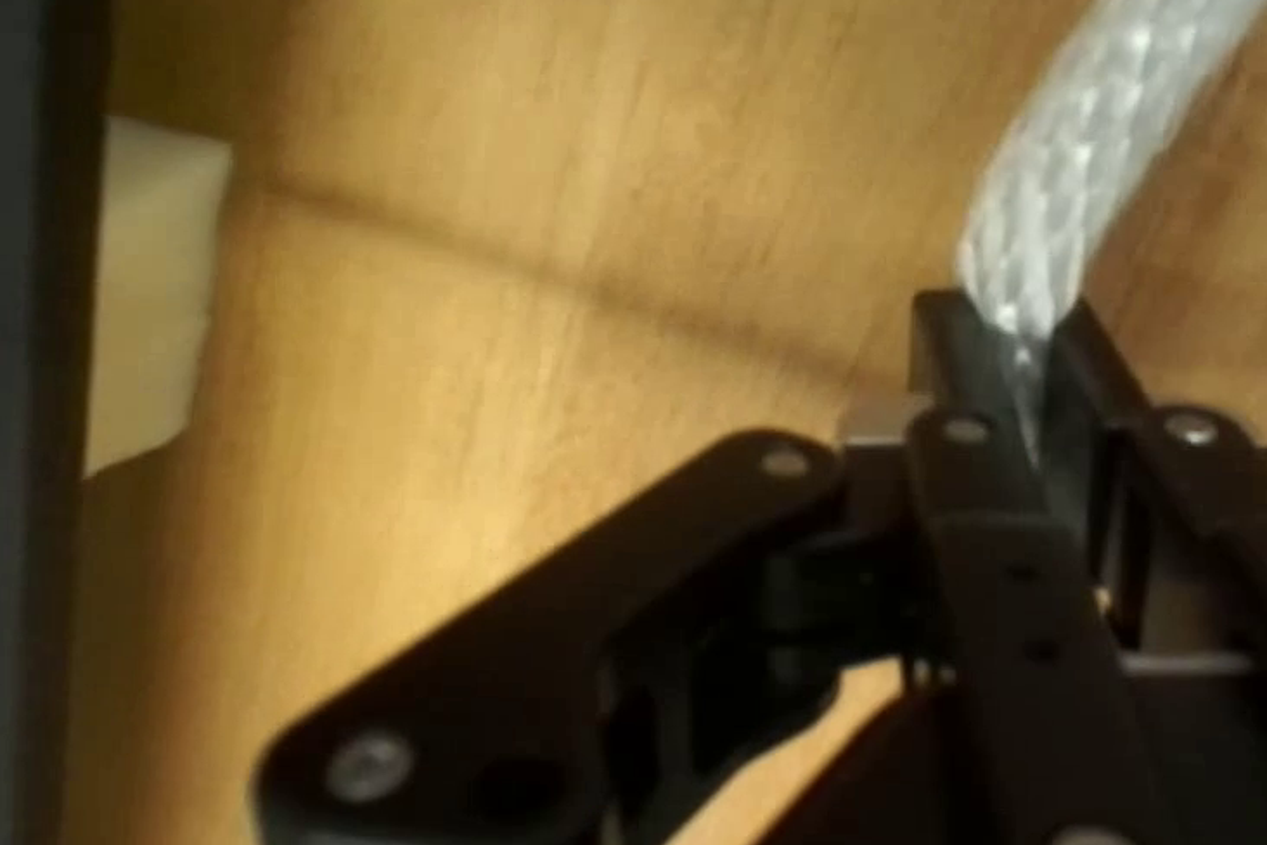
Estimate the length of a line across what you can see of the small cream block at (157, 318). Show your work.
Actual size: about 5.3 cm
Edges: (148, 453), (170, 130)
Size in pixels = sqrt((170 - 148)^2 + (453 - 130)^2) = 324 px
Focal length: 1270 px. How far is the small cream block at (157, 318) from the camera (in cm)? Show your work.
Distance from the camera = focal length * actual size / size in pixels = 1270 * 5.3 / 324 = 20.8 cm
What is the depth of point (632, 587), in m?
0.101
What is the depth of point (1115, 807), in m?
0.072
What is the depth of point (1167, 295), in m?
0.182
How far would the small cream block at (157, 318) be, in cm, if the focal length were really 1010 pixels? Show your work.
Distance from the camera = focal length * actual size / size in pixels = 1010 * 5.3 / 324 = 16.5 cm
